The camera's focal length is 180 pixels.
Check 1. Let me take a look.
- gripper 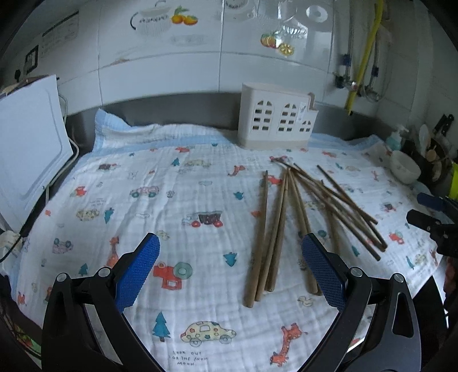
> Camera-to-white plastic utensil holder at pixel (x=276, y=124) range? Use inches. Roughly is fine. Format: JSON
{"result_in": 14}
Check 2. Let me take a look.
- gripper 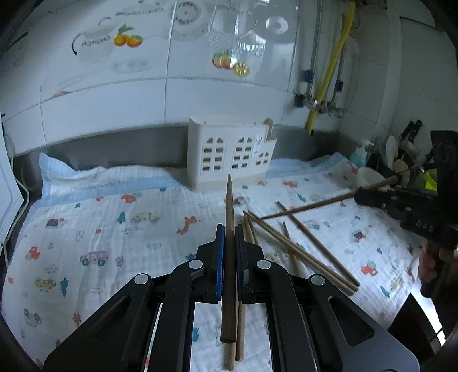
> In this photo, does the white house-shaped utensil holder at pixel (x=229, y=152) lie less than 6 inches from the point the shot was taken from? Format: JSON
{"result": false}
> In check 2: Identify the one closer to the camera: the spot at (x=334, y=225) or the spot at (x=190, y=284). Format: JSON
{"result": "spot at (x=190, y=284)"}
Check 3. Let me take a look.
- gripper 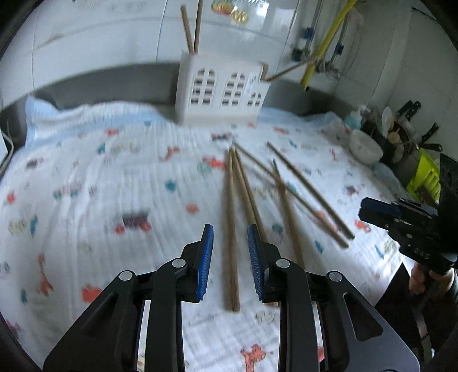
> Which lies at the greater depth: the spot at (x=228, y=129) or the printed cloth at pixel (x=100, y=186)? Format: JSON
{"result": "spot at (x=228, y=129)"}
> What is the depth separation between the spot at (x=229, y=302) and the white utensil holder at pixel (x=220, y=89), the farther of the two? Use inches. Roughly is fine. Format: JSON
{"result_in": 6}
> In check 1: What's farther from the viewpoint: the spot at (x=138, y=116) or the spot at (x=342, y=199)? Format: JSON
{"result": "spot at (x=138, y=116)"}
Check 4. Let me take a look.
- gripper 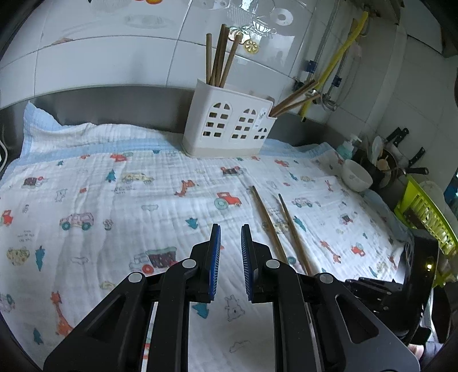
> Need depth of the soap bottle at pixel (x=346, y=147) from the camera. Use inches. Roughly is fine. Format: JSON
{"result_in": 21}
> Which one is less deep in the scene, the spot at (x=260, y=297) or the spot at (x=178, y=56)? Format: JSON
{"result": "spot at (x=260, y=297)"}
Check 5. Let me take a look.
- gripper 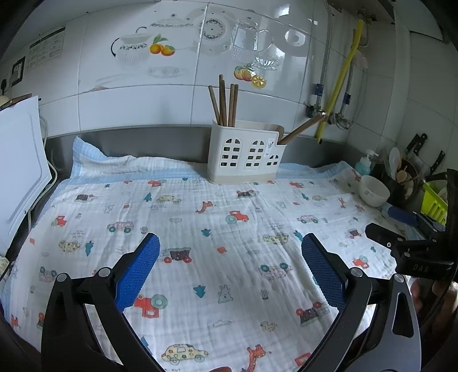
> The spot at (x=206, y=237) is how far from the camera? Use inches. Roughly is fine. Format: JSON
{"result_in": 11}
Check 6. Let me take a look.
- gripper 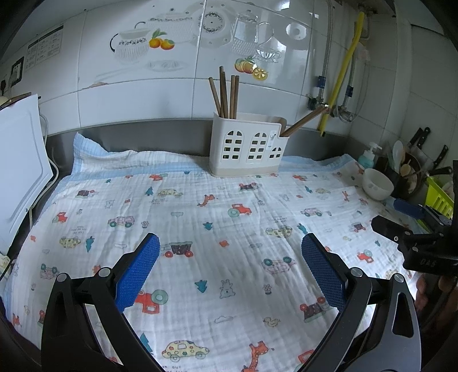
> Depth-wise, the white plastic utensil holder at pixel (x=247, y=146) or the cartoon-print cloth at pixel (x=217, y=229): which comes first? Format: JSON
{"result": "cartoon-print cloth"}
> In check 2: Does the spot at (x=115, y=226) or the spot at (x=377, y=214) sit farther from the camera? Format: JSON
{"result": "spot at (x=377, y=214)"}
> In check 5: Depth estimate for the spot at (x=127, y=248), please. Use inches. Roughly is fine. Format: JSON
{"result_in": 9}
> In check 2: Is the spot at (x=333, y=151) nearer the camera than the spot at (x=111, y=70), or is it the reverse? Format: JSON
{"result": "spot at (x=111, y=70)"}
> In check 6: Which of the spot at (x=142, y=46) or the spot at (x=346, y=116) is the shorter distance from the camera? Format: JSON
{"result": "spot at (x=142, y=46)"}
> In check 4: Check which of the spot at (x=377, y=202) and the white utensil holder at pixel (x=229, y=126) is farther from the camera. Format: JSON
{"result": "spot at (x=377, y=202)"}
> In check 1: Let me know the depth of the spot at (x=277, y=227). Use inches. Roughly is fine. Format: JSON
{"result_in": 9}
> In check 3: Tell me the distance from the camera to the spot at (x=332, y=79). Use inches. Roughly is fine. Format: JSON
{"result_in": 20}
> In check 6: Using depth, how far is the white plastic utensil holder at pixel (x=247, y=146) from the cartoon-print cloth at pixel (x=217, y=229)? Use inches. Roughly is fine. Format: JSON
{"result_in": 8}
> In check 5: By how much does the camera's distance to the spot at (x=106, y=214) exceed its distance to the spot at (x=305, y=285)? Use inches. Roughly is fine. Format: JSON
{"result_in": 2}
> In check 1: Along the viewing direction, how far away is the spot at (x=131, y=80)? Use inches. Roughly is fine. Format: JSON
{"result_in": 13}
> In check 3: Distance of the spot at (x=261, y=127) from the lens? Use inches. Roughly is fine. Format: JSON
{"result_in": 15}
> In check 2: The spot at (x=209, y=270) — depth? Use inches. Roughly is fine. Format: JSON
{"result_in": 3}
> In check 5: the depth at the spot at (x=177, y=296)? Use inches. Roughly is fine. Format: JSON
{"result_in": 7}
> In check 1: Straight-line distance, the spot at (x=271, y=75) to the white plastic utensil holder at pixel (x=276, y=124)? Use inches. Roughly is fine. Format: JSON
{"result_in": 6}
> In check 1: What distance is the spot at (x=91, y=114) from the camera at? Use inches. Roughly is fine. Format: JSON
{"result_in": 14}
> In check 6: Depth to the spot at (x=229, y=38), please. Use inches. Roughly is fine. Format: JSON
{"result_in": 13}
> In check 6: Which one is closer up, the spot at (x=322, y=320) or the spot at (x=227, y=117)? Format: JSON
{"result": "spot at (x=322, y=320)"}
